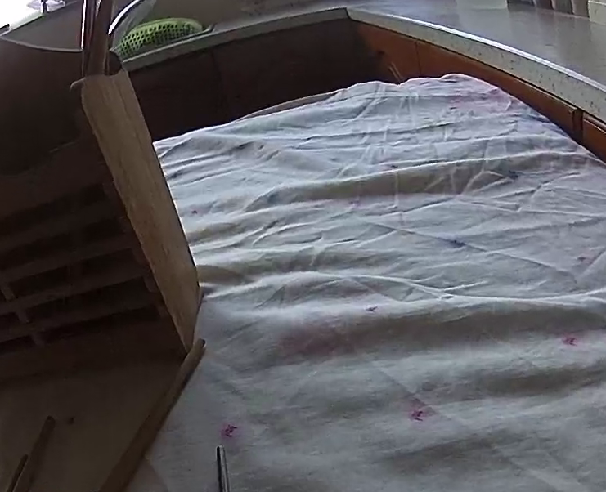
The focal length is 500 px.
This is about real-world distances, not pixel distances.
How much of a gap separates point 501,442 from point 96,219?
18.1 centimetres

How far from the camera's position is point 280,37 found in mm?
1215

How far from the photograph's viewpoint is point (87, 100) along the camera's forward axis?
17.5 centimetres

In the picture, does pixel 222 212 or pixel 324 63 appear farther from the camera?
pixel 324 63

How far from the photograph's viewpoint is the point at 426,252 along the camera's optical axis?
27.7 cm

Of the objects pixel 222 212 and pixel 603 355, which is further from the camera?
pixel 222 212

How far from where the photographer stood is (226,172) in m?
0.431

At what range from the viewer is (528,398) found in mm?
181

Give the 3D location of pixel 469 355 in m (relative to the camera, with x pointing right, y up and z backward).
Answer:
(0.072, -0.043, -0.206)

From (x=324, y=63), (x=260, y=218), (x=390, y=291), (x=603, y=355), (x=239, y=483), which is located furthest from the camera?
(x=324, y=63)

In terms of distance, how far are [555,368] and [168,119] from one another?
1.247m

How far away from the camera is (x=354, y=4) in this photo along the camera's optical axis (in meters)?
1.196

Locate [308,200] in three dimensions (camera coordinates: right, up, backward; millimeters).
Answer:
(4, 32, -352)

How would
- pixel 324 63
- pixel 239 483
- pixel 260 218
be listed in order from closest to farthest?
pixel 239 483, pixel 260 218, pixel 324 63

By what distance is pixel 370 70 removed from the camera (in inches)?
46.06

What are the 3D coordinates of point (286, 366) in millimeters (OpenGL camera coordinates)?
(-7, -53, -218)

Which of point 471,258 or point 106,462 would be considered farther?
point 471,258

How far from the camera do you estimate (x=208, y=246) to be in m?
0.327

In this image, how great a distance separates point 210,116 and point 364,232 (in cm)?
108.7

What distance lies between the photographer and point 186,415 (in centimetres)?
20.3

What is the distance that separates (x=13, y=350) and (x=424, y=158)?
1.032 ft

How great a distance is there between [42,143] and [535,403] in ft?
0.815

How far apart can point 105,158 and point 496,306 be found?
18.1cm
